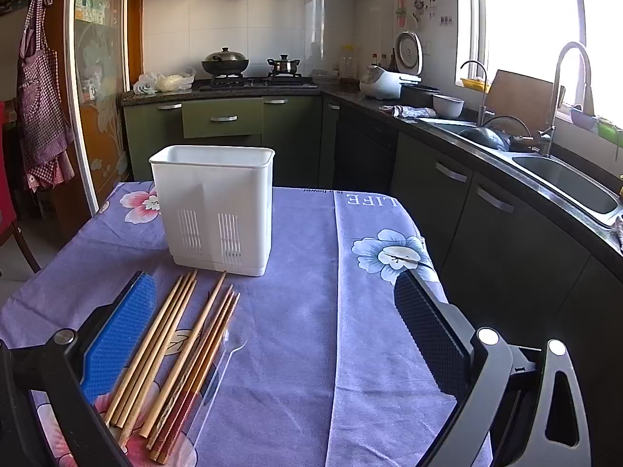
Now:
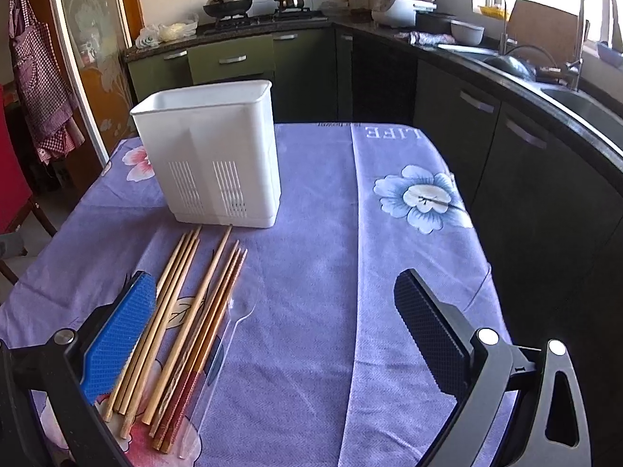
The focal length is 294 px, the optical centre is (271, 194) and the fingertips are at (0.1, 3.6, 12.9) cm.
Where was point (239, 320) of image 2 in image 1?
[232, 351]
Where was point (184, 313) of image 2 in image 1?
[182, 343]
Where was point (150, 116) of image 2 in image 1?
[167, 167]
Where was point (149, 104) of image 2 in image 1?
[164, 156]
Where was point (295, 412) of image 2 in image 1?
[283, 429]
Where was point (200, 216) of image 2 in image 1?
[197, 261]
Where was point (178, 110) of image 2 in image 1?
[193, 165]
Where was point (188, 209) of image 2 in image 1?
[188, 254]
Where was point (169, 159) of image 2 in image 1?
[178, 207]
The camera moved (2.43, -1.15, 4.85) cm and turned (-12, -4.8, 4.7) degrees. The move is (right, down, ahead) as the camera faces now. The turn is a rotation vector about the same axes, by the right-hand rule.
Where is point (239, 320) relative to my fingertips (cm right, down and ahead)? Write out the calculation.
Match in image 1: (232, 351)
Lens distortion: too large to triangulate
Estimated depth ≈ 24.7 cm
Right of the camera ≈ -2.9 cm
Down from the camera ≈ 11.3 cm
Offset = (right, down, depth) − fingertips = (-2.9, 11.3, 24.7) − (0.1, 3.6, 12.9) = (-3.0, 7.7, 11.8) cm
Between the fingers? no
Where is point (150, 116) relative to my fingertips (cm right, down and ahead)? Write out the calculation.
Match in image 1: (167, 167)
Lens distortion: too large to triangulate
Estimated depth ≈ 26.3 cm
Right of the camera ≈ -11.9 cm
Down from the camera ≈ -7.6 cm
Offset = (right, down, depth) − fingertips = (-11.9, -7.6, 26.3) − (0.1, 3.6, 12.9) = (-12.0, -11.2, 13.4) cm
Between the fingers? no
